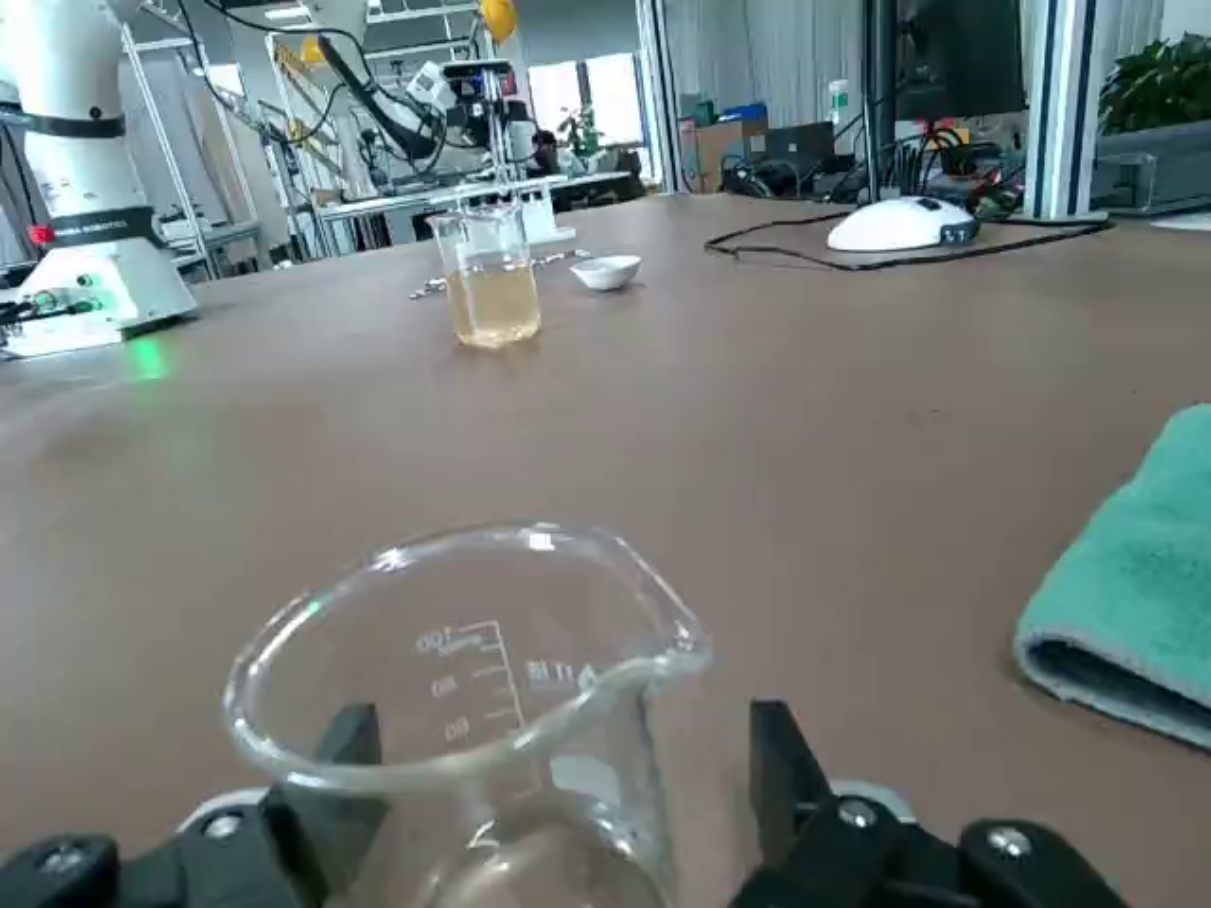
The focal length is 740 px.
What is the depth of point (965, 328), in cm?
43.7
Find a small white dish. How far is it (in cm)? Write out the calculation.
Position in the image: (612, 273)
Edge pixels: (574, 273), (636, 273)
Size in pixels = 636 - 574 = 62 px
Actual size ≈ 6.0 cm
Depth = focal length · actual size / size in pixels = 740 · 6.0 / 62 = 71.6 cm
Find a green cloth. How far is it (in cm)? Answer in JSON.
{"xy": [1117, 625], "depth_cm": 16.4}
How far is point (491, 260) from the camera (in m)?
0.56
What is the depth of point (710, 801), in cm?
15.5
